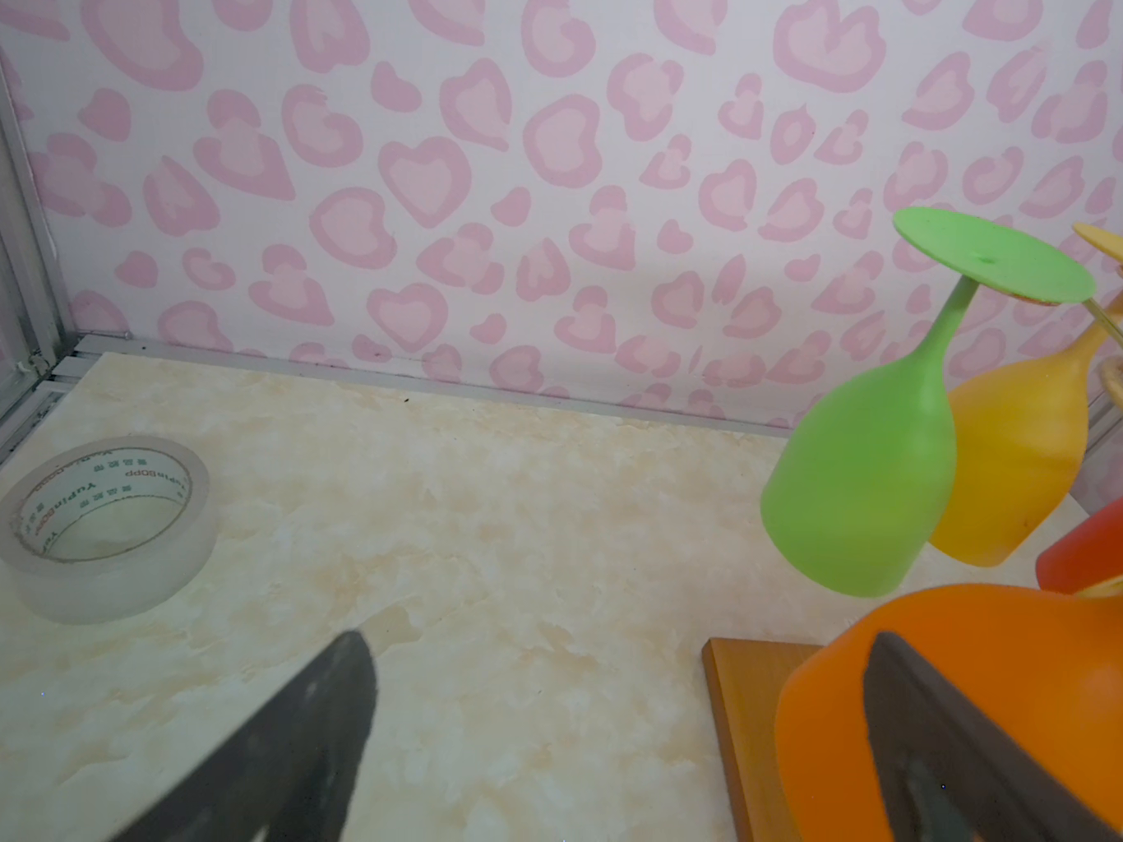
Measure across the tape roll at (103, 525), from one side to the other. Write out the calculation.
Real span: about 10.7 cm
Edges: (79, 447), (135, 613)
Span in pixels = sqrt((135 - 79)^2 + (613 - 447)^2) = 175 px
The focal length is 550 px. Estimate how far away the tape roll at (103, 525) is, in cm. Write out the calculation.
Depth = focal length * real span / span in pixels = 550 * 10.7 / 175 = 33.6 cm
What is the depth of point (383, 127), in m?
0.440
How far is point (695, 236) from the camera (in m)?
0.537
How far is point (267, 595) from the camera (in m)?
0.363
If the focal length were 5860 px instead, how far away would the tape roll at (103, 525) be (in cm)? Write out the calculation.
Depth = focal length * real span / span in pixels = 5860 * 10.7 / 175 = 358.3 cm
